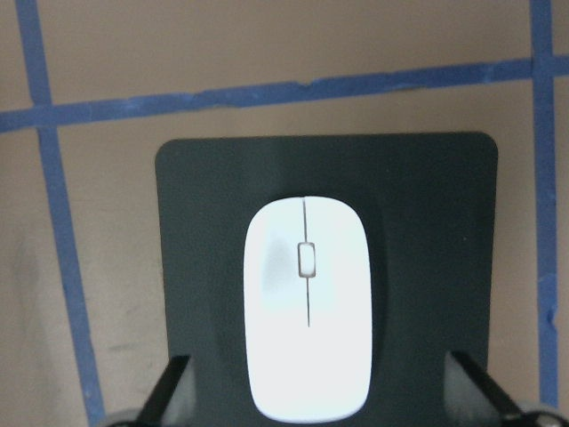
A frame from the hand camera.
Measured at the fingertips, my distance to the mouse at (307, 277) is 42 millimetres.
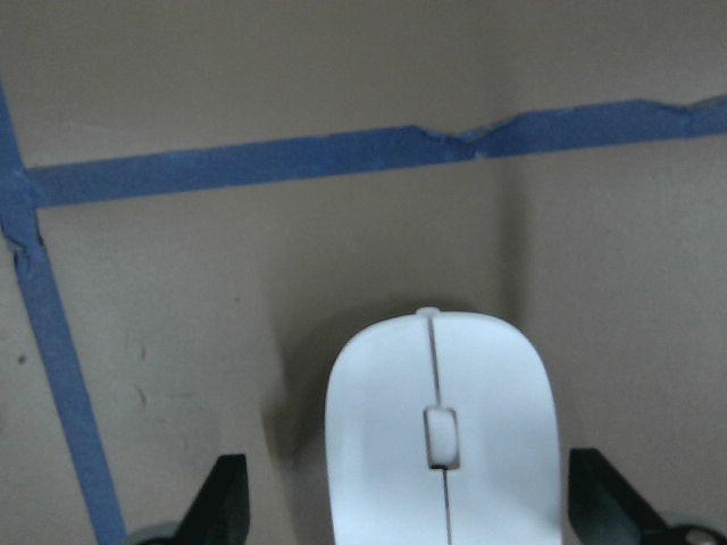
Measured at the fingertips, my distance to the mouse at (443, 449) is 37 millimetres.
